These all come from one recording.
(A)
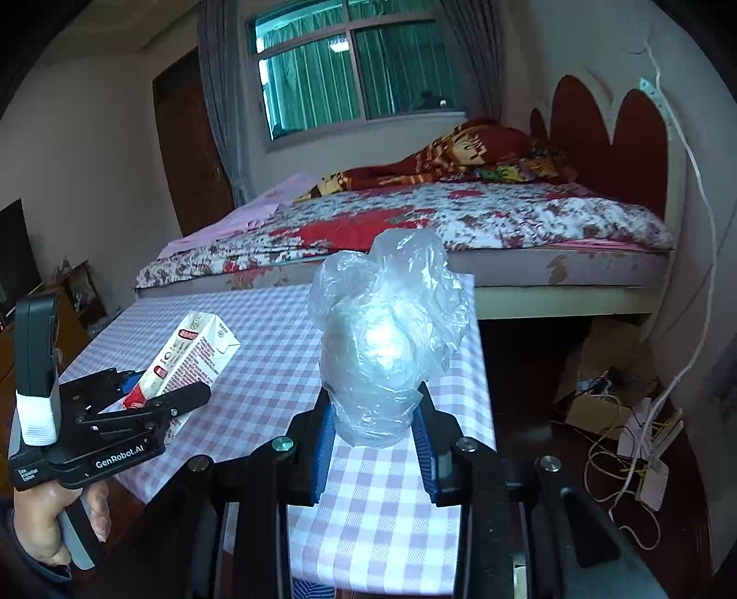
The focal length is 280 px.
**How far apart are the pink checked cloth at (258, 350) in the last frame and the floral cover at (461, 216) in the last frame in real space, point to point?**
roughly 0.532 metres

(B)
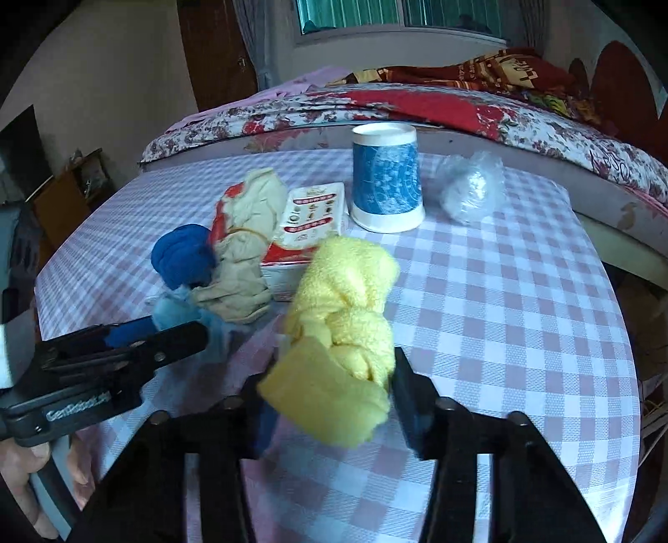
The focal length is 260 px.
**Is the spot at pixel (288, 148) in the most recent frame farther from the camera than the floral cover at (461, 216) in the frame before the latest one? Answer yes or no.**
no

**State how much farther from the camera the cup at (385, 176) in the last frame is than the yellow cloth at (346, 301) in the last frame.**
roughly 0.065 metres

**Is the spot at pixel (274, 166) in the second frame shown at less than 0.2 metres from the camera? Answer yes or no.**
no

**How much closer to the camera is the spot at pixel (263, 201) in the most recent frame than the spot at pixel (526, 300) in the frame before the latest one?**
0.484 metres

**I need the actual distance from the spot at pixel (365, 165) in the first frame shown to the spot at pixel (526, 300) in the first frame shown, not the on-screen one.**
roughly 1.649 metres

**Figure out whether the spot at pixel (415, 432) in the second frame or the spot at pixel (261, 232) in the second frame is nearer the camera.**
the spot at pixel (415, 432) in the second frame

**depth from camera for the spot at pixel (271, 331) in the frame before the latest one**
roughly 0.498 metres

